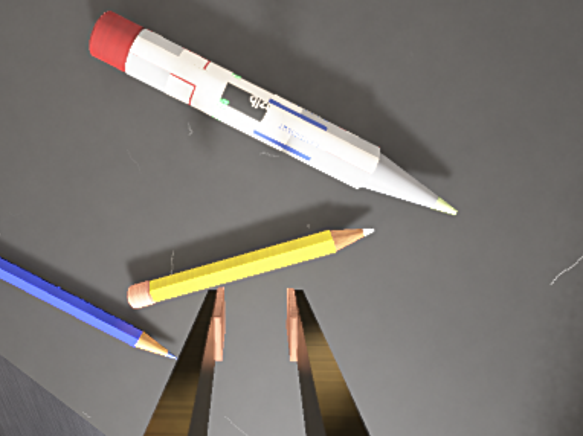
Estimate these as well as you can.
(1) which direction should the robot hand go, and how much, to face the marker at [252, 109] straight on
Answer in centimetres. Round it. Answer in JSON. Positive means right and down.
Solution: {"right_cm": 0, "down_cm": -7}
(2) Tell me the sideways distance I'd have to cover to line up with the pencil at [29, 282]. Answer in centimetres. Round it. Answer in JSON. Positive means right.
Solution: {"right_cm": -10}
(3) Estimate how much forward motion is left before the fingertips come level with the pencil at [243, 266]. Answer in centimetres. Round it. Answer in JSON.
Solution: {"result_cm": 3}
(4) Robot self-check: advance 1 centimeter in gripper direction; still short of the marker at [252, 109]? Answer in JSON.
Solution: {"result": true}
